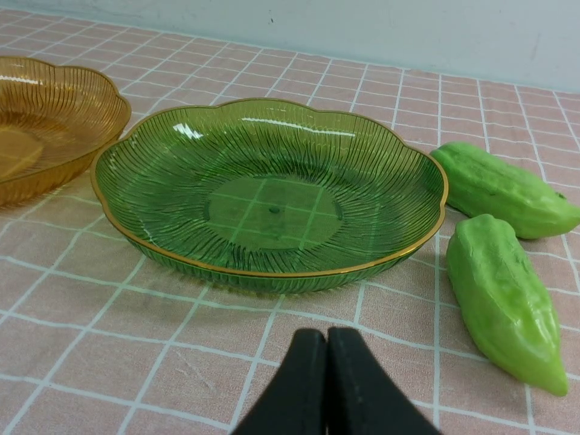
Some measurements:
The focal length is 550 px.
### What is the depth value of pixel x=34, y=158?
47 centimeters

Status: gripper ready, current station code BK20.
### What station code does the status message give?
Station code BK20

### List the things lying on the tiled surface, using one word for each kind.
plates, vegetables

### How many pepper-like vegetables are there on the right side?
Two of them

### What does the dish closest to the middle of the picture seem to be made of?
It seems to be made of clear, tinted glass or plastic.

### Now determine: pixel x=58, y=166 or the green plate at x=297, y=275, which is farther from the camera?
Pixel x=58, y=166

